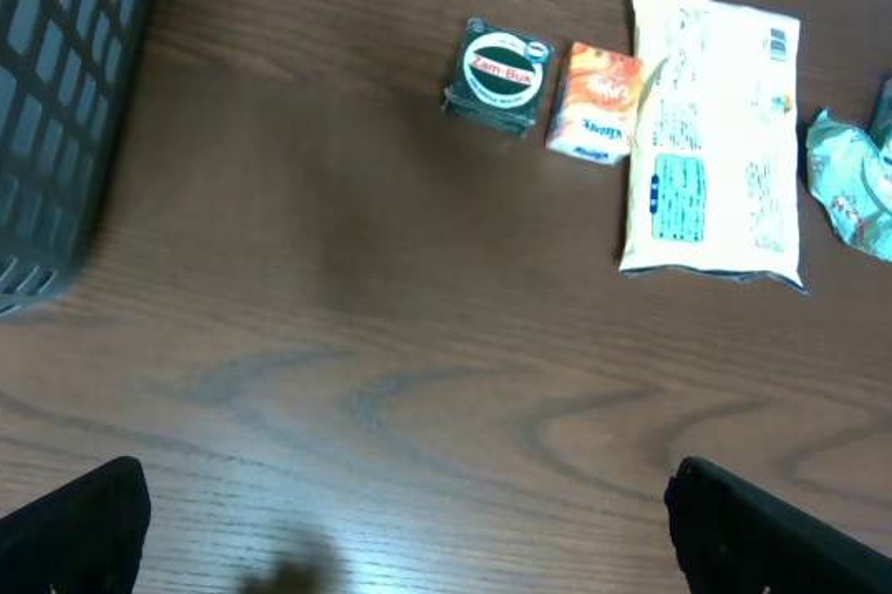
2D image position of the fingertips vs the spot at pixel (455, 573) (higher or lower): Higher.
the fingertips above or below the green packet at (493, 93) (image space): Below.
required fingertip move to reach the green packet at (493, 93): 6.0 cm right / 3.8 cm up / 31.4 cm forward.
